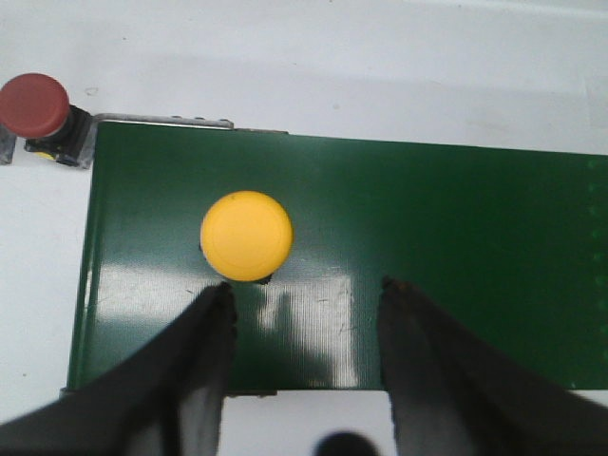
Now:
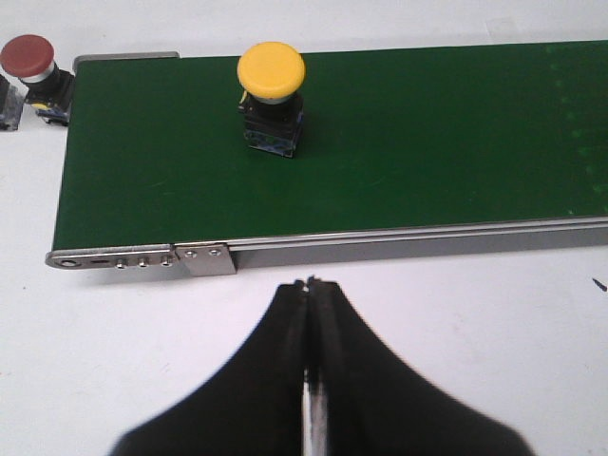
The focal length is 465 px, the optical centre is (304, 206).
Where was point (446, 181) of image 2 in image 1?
[538, 338]
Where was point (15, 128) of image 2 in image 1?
[8, 162]
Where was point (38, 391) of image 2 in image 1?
out of view
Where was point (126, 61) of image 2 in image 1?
[165, 126]
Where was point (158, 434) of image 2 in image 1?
on the gripper
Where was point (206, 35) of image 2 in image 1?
[253, 55]
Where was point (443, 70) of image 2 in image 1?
[551, 184]
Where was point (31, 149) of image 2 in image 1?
[31, 193]
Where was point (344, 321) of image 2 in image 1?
on the gripper
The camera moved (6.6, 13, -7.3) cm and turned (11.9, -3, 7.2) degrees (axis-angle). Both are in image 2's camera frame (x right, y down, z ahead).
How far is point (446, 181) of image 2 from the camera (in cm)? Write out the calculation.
Same point in image 1: (538, 338)
Lens distortion: small
With the camera's turn undone = (538, 338) rotated by (-11.9, 3, -7.2) degrees = (613, 420)
Parallax in y = 420 - 181 = 239 px
Pixels from centre = 420 - 206 = 214 px
Depth = (focal length * move down - pixels from centre * move ahead) / parallax = (465 * 13 - 214 * (-7.3)) / 239 = (6045 - (-1562.2)) / 239 = 7607.2 / 239 = 31.8 cm
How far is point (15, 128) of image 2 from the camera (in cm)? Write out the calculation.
Same point in image 1: (8, 162)
Lens distortion: small
With the camera's turn undone = (8, 162) rotated by (-11.9, 3, -7.2) degrees = (41, 294)
Parallax in y = 294 - 128 = 166 px
Pixels from centre = 294 - 206 = 88 px
Depth = (focal length * move down - pixels from centre * move ahead) / parallax = (465 * 13 - 88 * (-7.3)) / 166 = (6045 - (-642.4)) / 166 = 6687.4 / 166 = 40.3 cm
